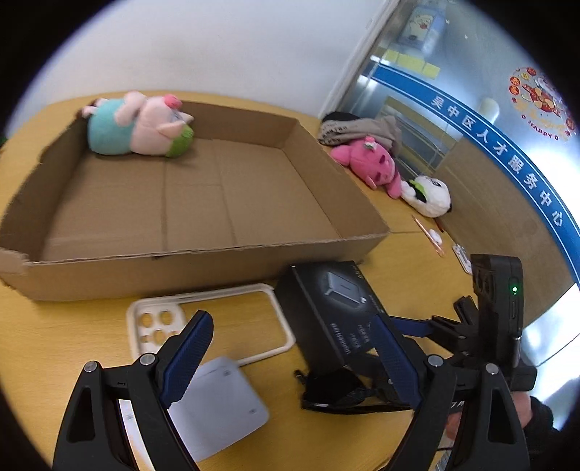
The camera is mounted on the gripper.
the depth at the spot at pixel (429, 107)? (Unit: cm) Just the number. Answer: 62.6
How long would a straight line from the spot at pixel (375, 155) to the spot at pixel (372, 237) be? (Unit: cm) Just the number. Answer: 38.1
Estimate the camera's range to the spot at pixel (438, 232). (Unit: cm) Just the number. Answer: 62.0
